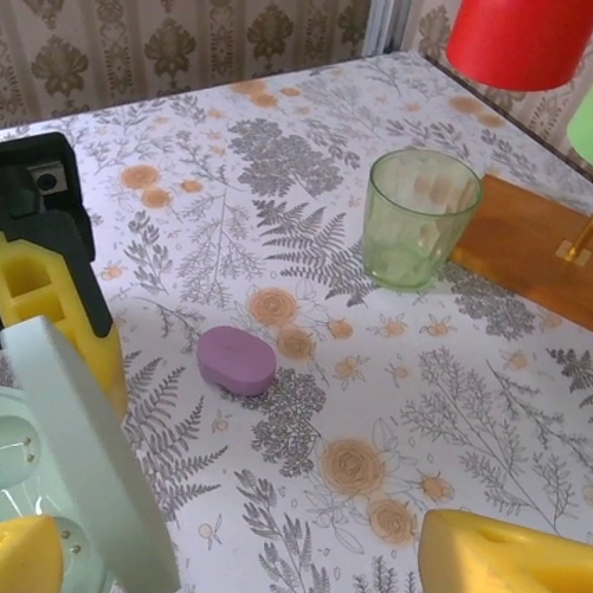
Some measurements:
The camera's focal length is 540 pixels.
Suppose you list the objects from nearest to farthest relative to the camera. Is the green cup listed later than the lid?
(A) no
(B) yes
(B) yes
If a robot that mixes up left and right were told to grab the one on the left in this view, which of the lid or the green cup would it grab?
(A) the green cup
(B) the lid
(A) the green cup
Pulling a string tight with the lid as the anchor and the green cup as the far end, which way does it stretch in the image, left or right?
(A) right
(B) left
(A) right
